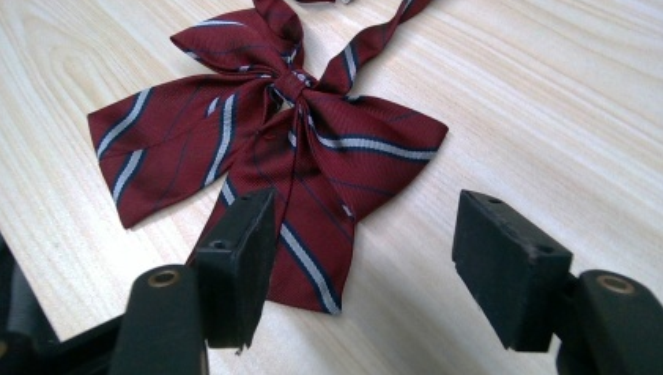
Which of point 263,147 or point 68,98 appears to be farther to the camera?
point 68,98

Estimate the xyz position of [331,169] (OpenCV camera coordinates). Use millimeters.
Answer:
(0, -7, 138)

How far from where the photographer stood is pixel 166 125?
15.9 centimetres

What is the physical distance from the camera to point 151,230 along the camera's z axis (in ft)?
0.488

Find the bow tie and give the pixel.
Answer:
[266,147]

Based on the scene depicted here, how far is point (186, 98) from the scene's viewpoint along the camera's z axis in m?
0.162

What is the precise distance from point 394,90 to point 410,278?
3.35 inches

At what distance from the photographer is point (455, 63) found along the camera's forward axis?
0.530 ft

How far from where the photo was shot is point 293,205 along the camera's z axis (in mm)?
141

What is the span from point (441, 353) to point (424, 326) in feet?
0.033

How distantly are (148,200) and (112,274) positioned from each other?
0.034 m

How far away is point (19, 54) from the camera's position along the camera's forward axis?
198 mm

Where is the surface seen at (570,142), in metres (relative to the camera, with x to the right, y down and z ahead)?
(0.100, -0.019, 0.142)

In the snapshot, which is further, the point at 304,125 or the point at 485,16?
the point at 485,16

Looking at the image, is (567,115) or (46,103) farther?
(46,103)

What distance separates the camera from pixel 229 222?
77 mm

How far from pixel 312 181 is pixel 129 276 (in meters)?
0.086

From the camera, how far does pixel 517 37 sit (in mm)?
163
